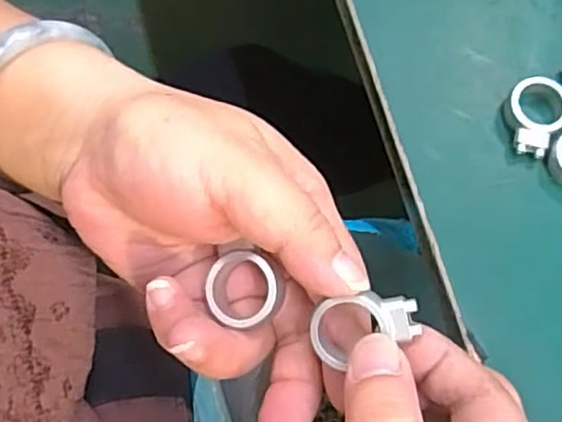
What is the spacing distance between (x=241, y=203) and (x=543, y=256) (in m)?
0.139

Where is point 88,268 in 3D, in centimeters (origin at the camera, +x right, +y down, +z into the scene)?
(-7.0, 2.1, 23.6)

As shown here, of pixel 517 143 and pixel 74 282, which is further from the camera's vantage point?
pixel 517 143

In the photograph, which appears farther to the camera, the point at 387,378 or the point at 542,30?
the point at 542,30

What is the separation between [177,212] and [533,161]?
0.160 metres

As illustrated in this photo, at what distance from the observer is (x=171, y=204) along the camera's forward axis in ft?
0.629

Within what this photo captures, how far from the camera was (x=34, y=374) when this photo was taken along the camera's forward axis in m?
0.196

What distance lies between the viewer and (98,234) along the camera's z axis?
0.219m

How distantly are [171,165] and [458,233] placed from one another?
131 millimetres

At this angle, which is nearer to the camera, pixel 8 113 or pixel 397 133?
pixel 8 113

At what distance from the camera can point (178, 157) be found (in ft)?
0.613

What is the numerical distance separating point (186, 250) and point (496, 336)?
0.413ft

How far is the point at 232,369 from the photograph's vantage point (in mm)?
204

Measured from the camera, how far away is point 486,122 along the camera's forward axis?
27.7 centimetres

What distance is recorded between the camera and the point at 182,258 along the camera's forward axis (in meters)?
0.222

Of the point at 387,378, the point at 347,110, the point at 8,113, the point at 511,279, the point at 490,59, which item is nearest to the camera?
the point at 387,378

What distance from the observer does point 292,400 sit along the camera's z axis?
0.203 metres

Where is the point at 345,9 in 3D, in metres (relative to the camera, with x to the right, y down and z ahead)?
(0.030, -0.094, 0.299)

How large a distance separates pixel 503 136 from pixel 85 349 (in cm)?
19.0

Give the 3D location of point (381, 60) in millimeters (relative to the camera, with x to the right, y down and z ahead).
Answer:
(45, -67, 285)

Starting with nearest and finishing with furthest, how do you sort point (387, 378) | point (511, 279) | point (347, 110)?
point (387, 378), point (511, 279), point (347, 110)

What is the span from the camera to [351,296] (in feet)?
0.641

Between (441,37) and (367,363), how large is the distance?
0.548 feet
